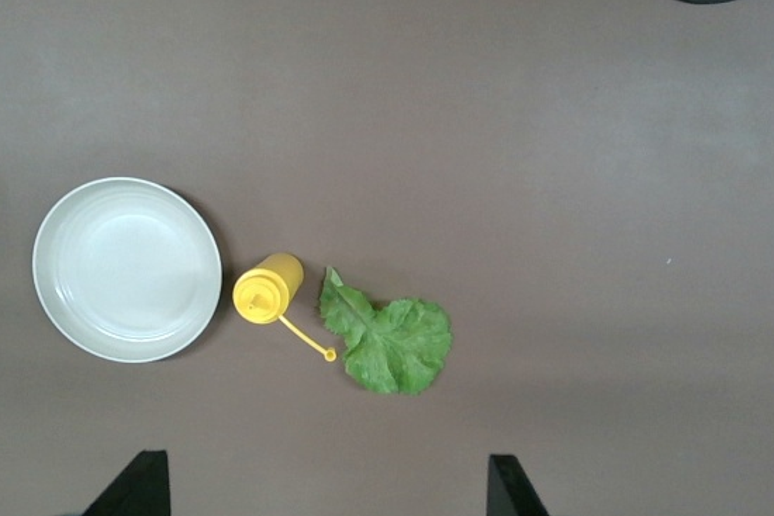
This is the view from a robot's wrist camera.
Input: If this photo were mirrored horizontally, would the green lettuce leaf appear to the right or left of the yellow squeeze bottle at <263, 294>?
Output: Left
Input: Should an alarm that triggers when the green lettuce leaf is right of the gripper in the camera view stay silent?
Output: No
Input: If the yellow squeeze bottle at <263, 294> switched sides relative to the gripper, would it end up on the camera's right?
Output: Yes
